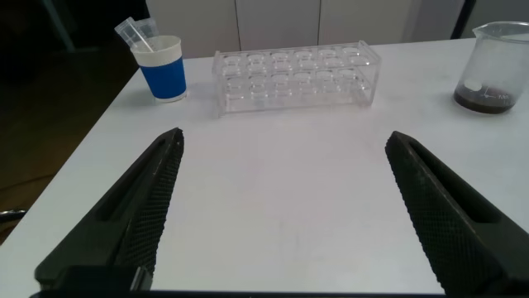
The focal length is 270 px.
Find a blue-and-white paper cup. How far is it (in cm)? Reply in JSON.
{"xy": [160, 63], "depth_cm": 40.9}
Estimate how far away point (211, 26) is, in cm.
123.7
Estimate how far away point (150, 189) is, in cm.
8.5
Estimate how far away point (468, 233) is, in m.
0.071
